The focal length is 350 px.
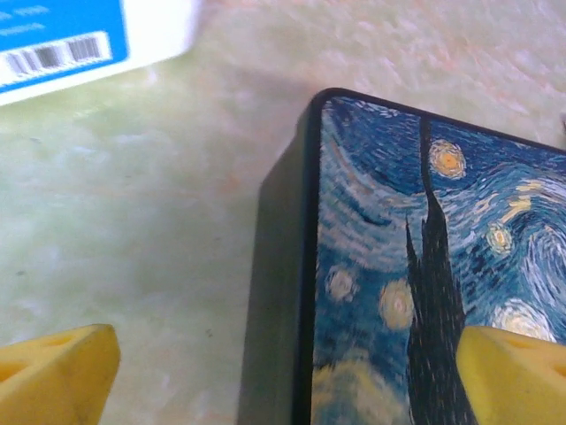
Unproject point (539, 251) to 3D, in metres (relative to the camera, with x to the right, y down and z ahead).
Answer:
(0.104, 0.016, 0.139)

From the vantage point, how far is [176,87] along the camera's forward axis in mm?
204

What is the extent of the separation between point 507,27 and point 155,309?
1.259 feet

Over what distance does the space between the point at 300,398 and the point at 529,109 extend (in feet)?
1.065

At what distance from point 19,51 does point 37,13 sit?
2.2 centimetres

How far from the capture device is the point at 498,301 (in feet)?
0.413

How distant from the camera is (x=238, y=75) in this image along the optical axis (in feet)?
0.720

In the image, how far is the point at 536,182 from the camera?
15.0cm

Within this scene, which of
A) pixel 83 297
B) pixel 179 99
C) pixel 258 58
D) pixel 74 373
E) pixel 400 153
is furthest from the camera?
pixel 258 58

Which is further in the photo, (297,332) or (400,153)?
(400,153)

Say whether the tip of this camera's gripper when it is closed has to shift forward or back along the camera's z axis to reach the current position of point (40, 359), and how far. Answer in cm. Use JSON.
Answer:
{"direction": "back", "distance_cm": 2.5}

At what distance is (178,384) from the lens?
16.3 cm

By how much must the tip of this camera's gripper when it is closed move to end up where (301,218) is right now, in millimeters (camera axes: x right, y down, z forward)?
(5, -28, 19)

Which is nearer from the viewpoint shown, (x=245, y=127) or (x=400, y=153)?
(x=400, y=153)

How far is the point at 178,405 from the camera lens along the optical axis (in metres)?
0.160

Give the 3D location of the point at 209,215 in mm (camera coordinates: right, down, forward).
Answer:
(-40, 2, 189)

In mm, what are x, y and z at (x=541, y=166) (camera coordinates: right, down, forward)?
(116, -21, 154)

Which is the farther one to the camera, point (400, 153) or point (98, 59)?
point (98, 59)

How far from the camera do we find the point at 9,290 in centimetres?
15.3

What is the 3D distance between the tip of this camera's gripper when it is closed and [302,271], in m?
0.017

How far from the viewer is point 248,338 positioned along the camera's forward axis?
178 millimetres

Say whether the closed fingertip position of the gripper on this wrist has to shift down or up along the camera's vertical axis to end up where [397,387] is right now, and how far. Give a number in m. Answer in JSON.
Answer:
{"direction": "down", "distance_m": 0.024}

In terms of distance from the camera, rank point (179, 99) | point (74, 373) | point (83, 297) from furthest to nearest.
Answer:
point (179, 99), point (83, 297), point (74, 373)

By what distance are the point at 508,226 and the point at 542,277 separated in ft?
0.077

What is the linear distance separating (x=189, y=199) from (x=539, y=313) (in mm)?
165

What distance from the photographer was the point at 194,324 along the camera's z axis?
0.564 ft
